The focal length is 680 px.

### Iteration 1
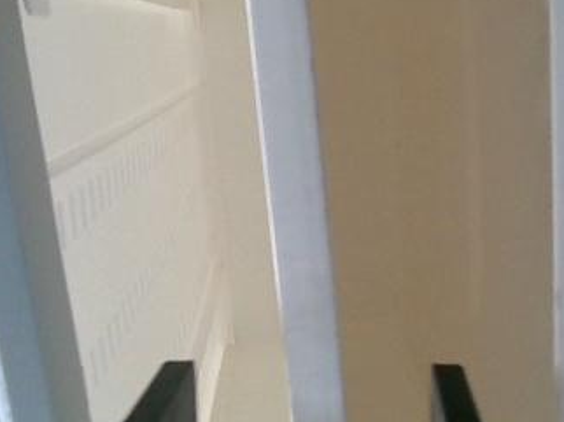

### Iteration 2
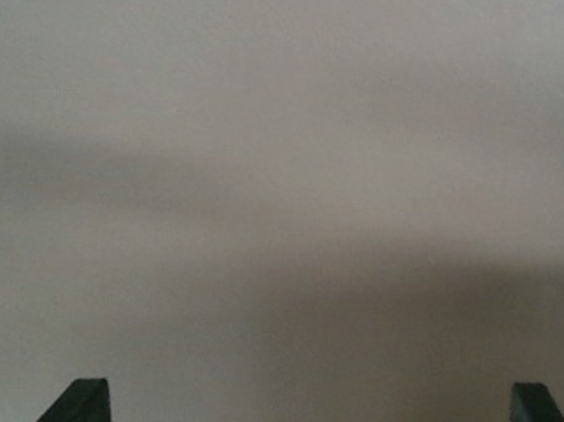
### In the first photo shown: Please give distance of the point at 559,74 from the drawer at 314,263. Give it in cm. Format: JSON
{"value_cm": 7.0}

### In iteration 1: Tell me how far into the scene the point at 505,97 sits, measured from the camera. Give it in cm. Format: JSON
{"value_cm": 18.2}

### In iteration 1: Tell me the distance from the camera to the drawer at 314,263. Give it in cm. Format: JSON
{"value_cm": 14.5}

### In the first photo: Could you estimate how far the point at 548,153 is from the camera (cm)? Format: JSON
{"value_cm": 15.5}

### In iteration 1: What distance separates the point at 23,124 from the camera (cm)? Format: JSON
{"value_cm": 15.6}

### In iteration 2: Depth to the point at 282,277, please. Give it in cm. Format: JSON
{"value_cm": 33.5}

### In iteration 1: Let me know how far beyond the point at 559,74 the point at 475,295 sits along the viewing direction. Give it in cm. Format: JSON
{"value_cm": 8.2}

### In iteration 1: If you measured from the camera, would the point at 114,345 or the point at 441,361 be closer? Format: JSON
{"value": "point at 114,345"}

